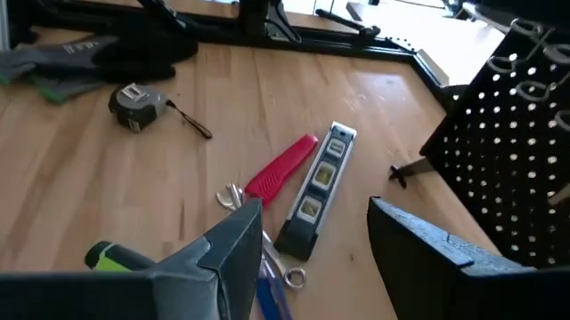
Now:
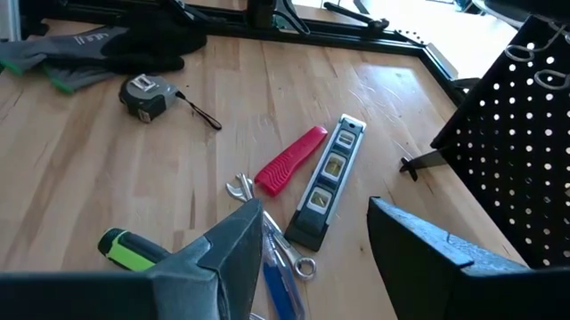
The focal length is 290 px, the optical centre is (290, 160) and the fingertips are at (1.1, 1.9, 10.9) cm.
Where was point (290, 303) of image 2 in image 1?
[279, 313]
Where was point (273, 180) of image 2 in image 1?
[264, 189]
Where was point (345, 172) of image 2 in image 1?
[335, 180]
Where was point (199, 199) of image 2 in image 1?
[189, 209]
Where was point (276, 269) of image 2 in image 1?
[265, 280]
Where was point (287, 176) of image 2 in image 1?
[277, 185]
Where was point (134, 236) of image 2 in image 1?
[122, 249]
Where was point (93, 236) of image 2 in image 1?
[80, 249]
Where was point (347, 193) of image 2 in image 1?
[337, 202]
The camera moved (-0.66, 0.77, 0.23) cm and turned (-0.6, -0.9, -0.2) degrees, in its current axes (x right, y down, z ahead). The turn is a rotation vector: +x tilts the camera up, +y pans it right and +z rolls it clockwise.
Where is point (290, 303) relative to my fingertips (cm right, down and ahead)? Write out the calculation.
Same point in image 1: (279, 313)
Lens distortion: small
Corrected for the turn = (279, 313) rotated by (0.6, 0.9, 0.2) degrees = (283, 309)
Parallax in x = 283 - 290 = -7 px, too small to triangulate
Depth ≈ 26.3 cm
Right of the camera = (x - centre x) · depth / focal length = (290 - 290) · 26.3 / 290 = 0.0 cm
Down from the camera = (y - centre y) · depth / focal length = (303 - 160) · 26.3 / 290 = 13.0 cm
From the fingertips = (right, down, depth) - fingertips = (0.0, 13.0, 26.3) - (1.1, 1.9, 10.9) = (-1.1, 11.1, 15.4) cm
Would the fingertips close on that exact spot? no
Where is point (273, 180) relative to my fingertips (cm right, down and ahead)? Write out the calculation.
Same point in image 1: (264, 189)
Lens distortion: small
Corrected for the turn = (264, 189) rotated by (0.6, 0.9, 0.2) degrees = (269, 186)
Parallax in y = 186 - 180 = 6 px, too small to triangulate
Depth ≈ 33.4 cm
Right of the camera = (x - centre x) · depth / focal length = (273 - 290) · 33.4 / 290 = -2.0 cm
Down from the camera = (y - centre y) · depth / focal length = (180 - 160) · 33.4 / 290 = 2.3 cm
From the fingertips = (right, down, depth) - fingertips = (-2.0, 2.3, 33.4) - (1.1, 1.9, 10.9) = (-3.1, 0.4, 22.5) cm
Would the fingertips close on that exact spot? no
